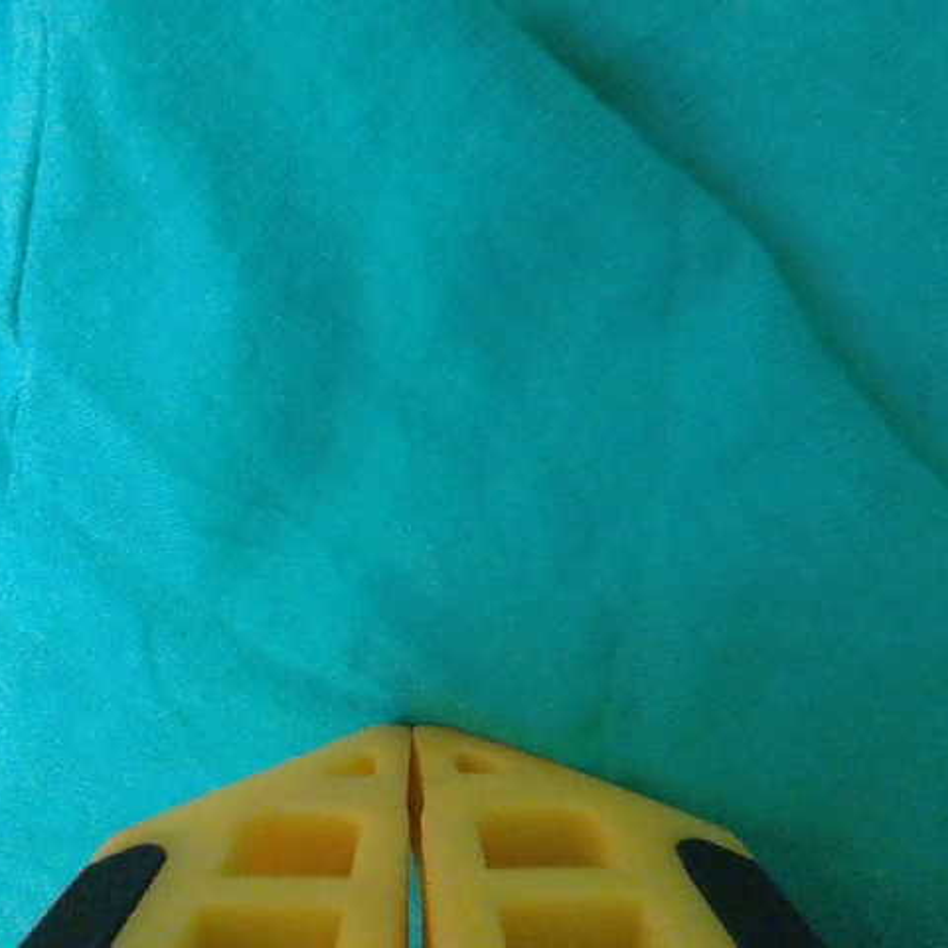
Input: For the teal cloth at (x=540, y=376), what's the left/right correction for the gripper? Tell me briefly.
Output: 1.2cm to the right.
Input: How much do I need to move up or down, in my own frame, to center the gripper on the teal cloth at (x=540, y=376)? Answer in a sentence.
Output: It's 4.7cm up.
